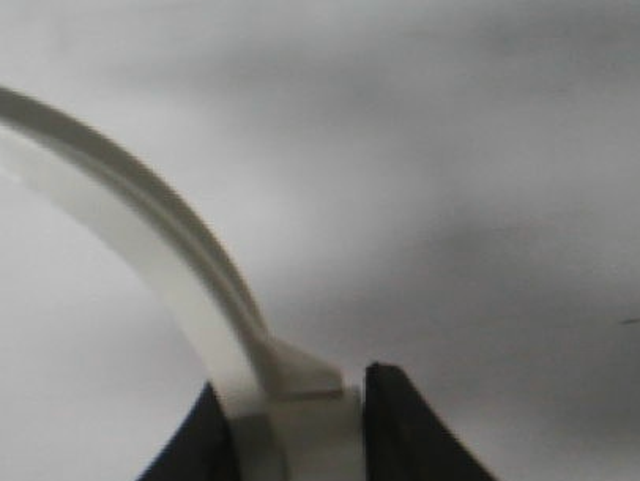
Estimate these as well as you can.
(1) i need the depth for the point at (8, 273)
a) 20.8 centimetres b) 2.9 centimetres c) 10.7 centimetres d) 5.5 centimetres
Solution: a
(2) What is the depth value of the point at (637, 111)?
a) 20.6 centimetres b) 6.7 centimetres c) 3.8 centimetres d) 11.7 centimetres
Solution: a
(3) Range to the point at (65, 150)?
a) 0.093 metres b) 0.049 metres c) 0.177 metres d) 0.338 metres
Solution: a
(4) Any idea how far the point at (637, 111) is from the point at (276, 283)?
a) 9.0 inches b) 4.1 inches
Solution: b
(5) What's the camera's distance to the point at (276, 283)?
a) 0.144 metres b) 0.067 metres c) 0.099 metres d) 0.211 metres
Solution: d
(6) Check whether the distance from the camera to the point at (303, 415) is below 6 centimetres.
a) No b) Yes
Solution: a
